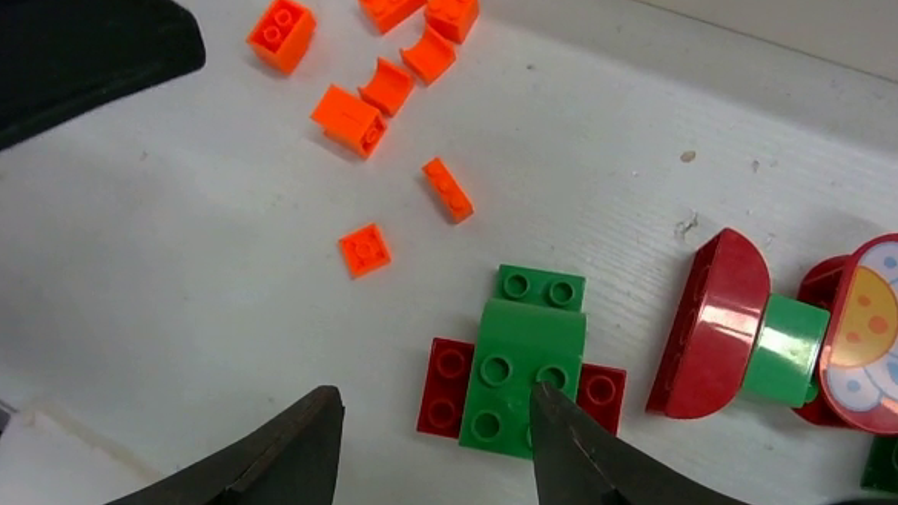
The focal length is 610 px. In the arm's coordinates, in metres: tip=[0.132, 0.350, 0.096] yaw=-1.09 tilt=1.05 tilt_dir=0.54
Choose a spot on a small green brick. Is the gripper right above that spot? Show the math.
Small green brick: pixel (530, 344)
Spot straight below the gripper: (454, 403)
Error right in the picture ≈ 0.024 m
Error up in the picture ≈ 0.016 m
Picture right, in the arm's axes = (cos(yaw), sin(yaw)) = (cos(-1.09), sin(-1.09)) = (0.462, -0.887)
Picture up, in the arm's axes = (-sin(yaw), cos(yaw)) = (0.887, 0.462)
Move = error right · picture right + error up · picture up = 0.024 · (0.462, -0.887) + 0.016 · (0.887, 0.462) = (0.025, -0.014) m
Target = tip + move = (0.132, 0.350) + (0.025, -0.014) = (0.157, 0.336) m
Distance to move = √(0.025² + (-0.014)²) = 0.029 m
Lined up (within 0.02 m)? 0.029 ≥ 0.02, so no
